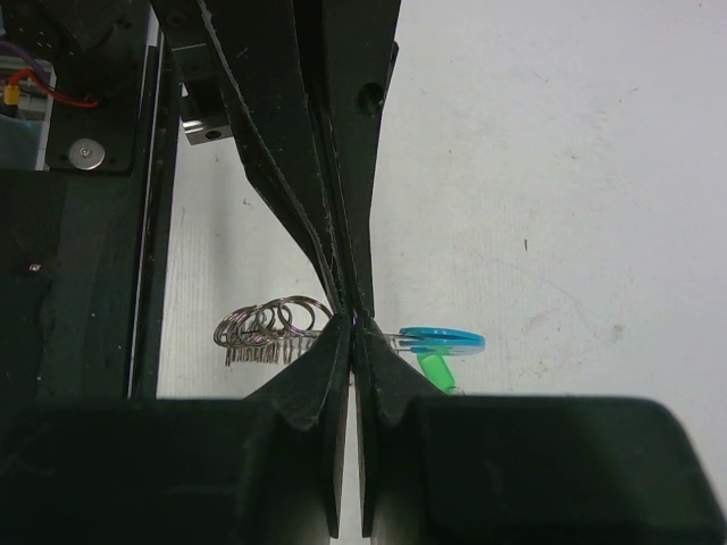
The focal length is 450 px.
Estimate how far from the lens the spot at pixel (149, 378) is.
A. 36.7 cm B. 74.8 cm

A

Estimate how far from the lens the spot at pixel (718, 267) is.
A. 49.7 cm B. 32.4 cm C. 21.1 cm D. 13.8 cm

A

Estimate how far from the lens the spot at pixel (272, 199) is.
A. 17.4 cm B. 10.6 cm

A

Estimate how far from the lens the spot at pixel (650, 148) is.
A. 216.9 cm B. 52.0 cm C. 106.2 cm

B

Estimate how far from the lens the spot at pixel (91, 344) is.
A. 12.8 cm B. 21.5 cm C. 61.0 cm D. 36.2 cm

D

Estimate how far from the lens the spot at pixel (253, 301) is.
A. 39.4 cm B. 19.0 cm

A

